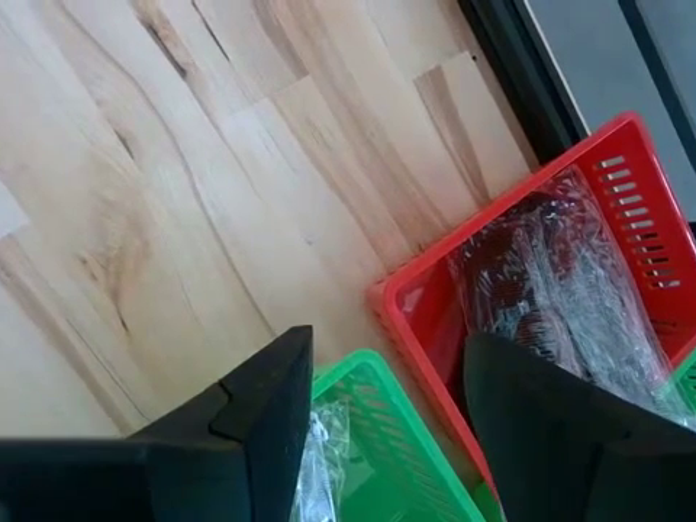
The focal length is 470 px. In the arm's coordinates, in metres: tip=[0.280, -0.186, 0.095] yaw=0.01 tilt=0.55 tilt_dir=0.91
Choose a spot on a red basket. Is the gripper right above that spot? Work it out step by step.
Red basket: at (664, 218)
Where the gripper would land: (280, 318)
Gap right in the image ≈ 0.176 m
Gap up in the image ≈ 0.048 m
Image right, in the arm's axes = (cos(yaw), sin(yaw)) = (cos(0.01), sin(0.01)) = (1.000, 0.010)
Image up, in the arm's axes = (-sin(yaw), cos(yaw)) = (-0.010, 1.000)
Move = gap right * image right + gap up * image up = 0.176 * (1.000, 0.010) + 0.048 * (-0.010, 1.000) = (0.176, 0.050) m
Target = tip + move = (0.280, -0.186) + (0.176, 0.050) = (0.456, -0.136) m
Length of the move = sqrt(0.176^2 + 0.050^2) = 0.183 m
Lined up (within 0.02 m)? 0.183 >= 0.02, so no
